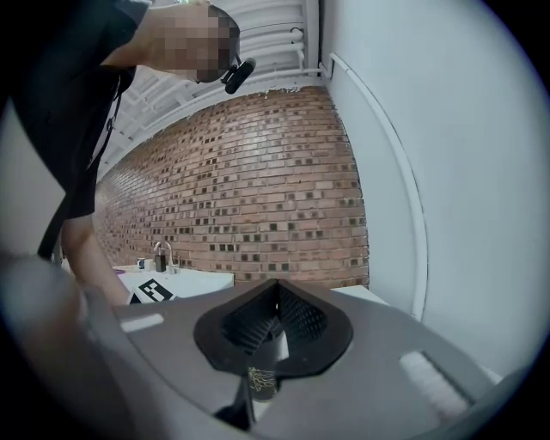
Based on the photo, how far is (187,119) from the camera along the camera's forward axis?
3.595 feet

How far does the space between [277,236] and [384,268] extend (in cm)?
59.2

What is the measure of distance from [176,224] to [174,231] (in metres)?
0.061

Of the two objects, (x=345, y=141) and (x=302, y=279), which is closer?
(x=302, y=279)

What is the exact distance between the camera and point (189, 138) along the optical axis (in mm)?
1014

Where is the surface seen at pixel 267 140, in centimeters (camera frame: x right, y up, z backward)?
(-8.3, 55.6, -86.9)

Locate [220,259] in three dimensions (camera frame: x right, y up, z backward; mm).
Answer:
(-381, -283, -780)

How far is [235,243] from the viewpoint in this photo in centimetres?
78.2

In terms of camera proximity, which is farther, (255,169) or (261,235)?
(255,169)

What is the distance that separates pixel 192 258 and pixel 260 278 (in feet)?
1.703

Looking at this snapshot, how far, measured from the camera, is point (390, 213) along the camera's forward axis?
46.5 centimetres

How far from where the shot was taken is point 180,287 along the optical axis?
591 millimetres

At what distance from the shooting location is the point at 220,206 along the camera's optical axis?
83.6cm

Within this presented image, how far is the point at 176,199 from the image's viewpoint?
911mm

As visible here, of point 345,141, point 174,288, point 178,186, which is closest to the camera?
point 174,288

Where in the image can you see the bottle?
(260, 381)

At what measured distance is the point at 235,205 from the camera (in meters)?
0.820

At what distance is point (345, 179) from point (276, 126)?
643 mm
